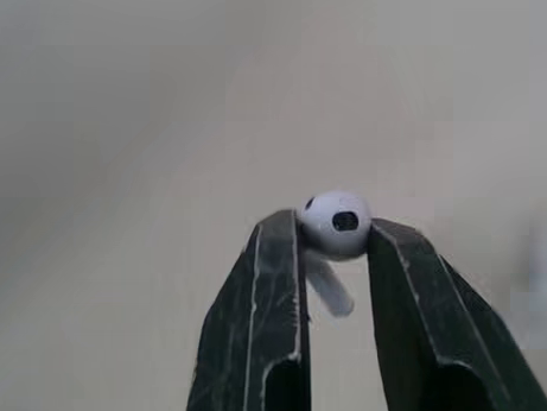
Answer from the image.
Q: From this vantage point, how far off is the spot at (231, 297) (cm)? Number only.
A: 7.0
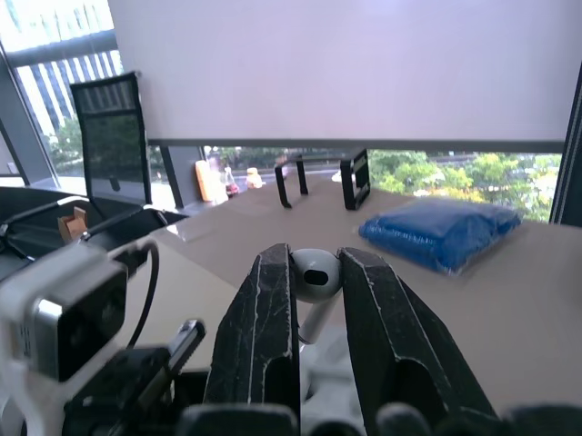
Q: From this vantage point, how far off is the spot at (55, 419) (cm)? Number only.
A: 14.6
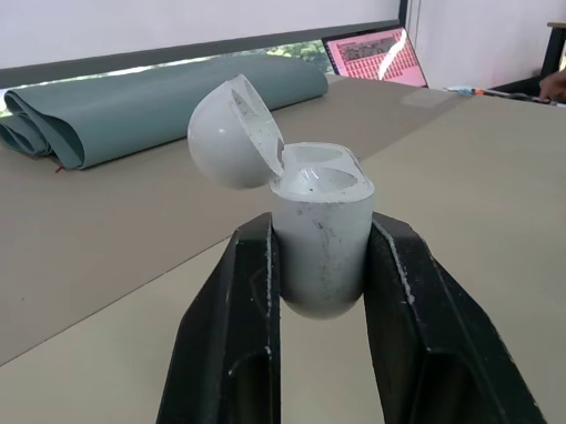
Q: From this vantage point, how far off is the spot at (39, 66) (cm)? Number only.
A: 68.5
